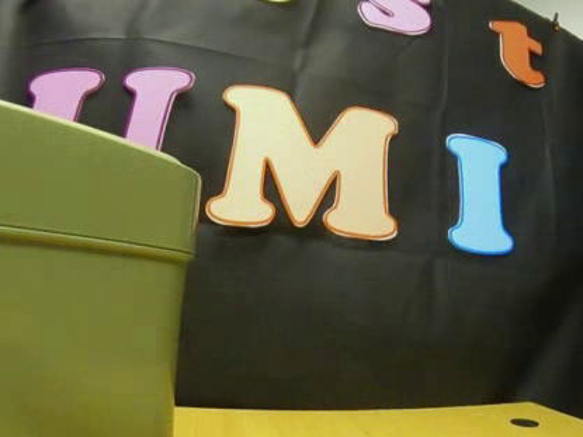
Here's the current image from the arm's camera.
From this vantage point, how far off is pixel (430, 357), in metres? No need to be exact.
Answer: approx. 0.75 metres
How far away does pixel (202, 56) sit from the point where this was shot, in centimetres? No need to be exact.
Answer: approx. 76 centimetres
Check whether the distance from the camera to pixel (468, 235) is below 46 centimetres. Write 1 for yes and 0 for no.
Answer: 0
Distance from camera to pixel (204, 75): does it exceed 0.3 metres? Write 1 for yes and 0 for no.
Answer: 1
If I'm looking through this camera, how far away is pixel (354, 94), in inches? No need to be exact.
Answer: approx. 33 inches
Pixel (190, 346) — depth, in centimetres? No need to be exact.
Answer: approx. 66 centimetres
